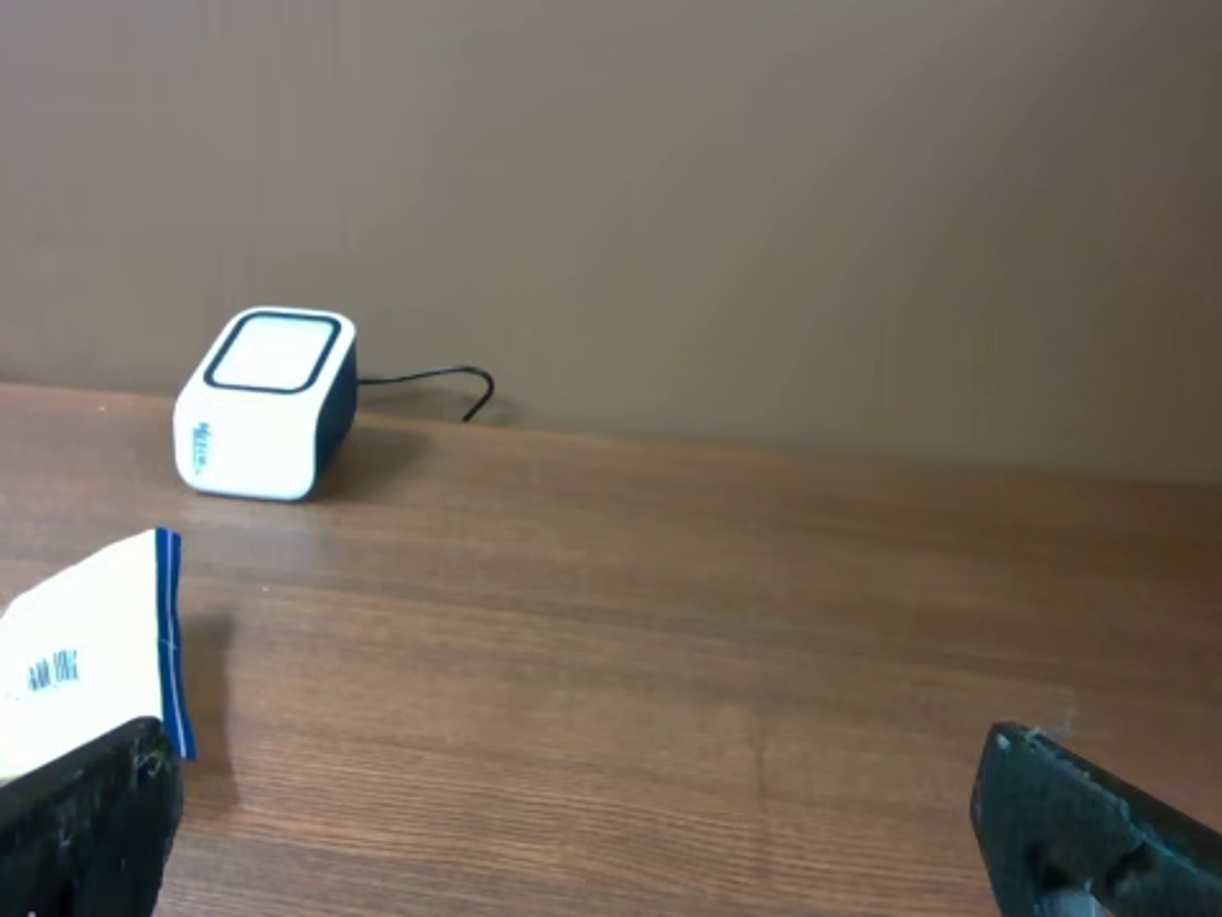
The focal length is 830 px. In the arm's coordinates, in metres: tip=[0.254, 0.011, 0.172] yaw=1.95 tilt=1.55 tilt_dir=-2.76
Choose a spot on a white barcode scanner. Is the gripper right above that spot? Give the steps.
White barcode scanner: pixel (266, 406)
Spot straight below the gripper: below the image
Error right in the image ≈ -0.182 m
Error up in the image ≈ 0.386 m
Image right, in the arm's axes = (cos(yaw), sin(yaw)) = (cos(1.95), sin(1.95)) = (-0.370, 0.929)
Image up, in the arm's axes = (-sin(yaw), cos(yaw)) = (-0.929, -0.370)
Move = error right · image right + error up · image up = -0.182 · (-0.370, 0.929) + 0.386 · (-0.929, -0.370) = (-0.291, -0.312) m
New position = tip + move = (0.254, 0.011) + (-0.291, -0.312) = (-0.037, -0.301) m
Distance to move = √((-0.291)² + (-0.312)²) = 0.427 m
Lined up (within 0.02 m)? 0.427 ≥ 0.02, so no
